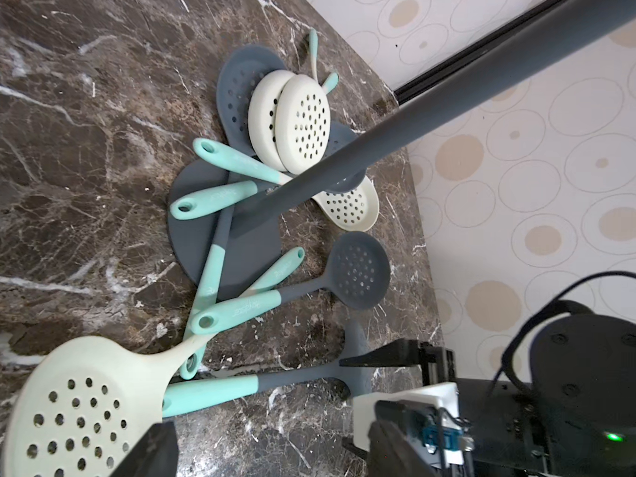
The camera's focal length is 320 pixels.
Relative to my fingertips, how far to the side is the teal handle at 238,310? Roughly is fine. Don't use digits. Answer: Left: three centimetres.
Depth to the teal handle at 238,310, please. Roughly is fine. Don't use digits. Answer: Twenty-six centimetres.
